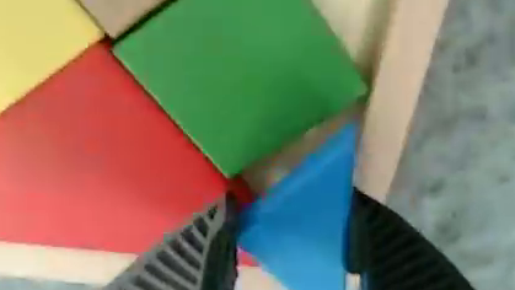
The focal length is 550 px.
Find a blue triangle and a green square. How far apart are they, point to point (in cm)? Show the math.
Blue triangle: at (304, 230), depth ≈ 11.3 cm
Green square: at (240, 60), depth ≈ 10.6 cm
Gap across the image ≈ 3.6 cm
Depth gap = 11.3 − 10.6 = 0.7 cm
Straight-line distance = √(gap across the image² + depth gap²) = √(3.6² + 0.7²) = 3.7 cm
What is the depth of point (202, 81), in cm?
10.7
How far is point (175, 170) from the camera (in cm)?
11.6
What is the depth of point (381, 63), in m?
0.109
